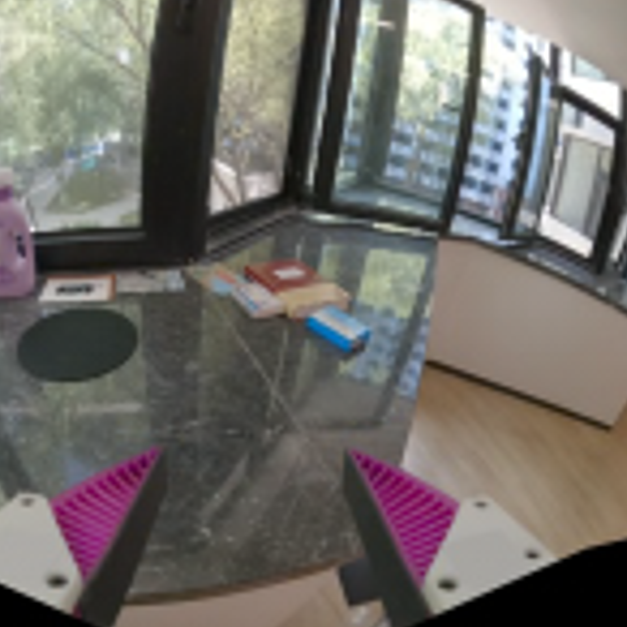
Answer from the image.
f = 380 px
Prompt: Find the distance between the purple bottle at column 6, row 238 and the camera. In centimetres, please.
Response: 53.5 centimetres

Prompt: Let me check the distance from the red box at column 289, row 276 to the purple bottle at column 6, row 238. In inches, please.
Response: 24.3 inches

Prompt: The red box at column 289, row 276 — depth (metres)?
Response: 0.841 metres

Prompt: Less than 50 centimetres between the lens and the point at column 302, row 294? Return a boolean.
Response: false

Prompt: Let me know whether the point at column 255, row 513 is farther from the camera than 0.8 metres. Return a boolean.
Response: false

